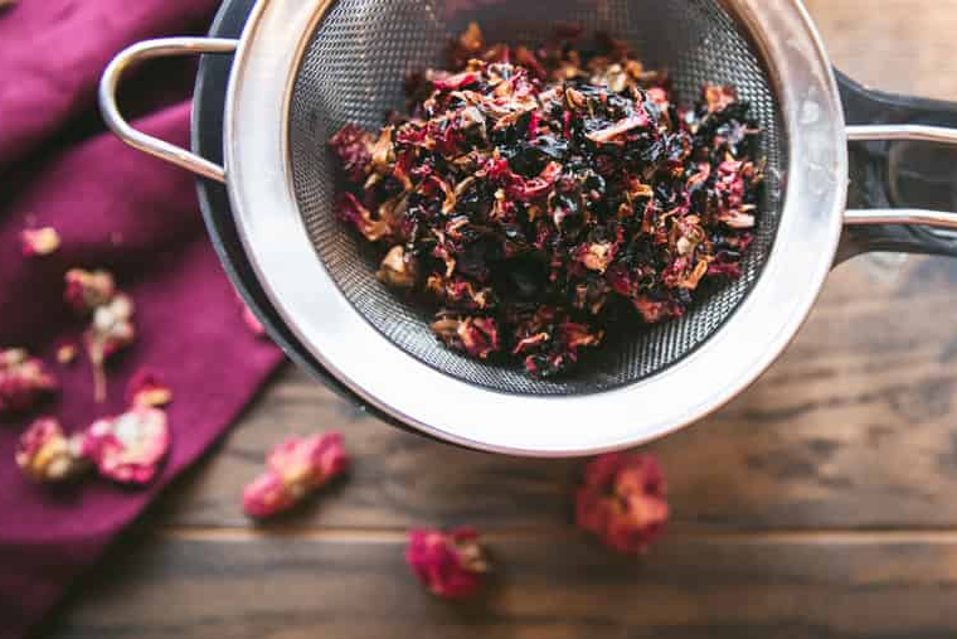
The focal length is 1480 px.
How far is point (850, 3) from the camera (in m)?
0.313
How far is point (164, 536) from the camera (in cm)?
29.2
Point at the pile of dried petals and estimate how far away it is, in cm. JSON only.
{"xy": [550, 197], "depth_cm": 22.6}
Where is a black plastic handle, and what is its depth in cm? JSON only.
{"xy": [926, 174], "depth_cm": 24.5}
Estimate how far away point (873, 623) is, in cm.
30.2
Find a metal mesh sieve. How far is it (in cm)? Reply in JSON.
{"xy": [514, 11], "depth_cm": 26.3}
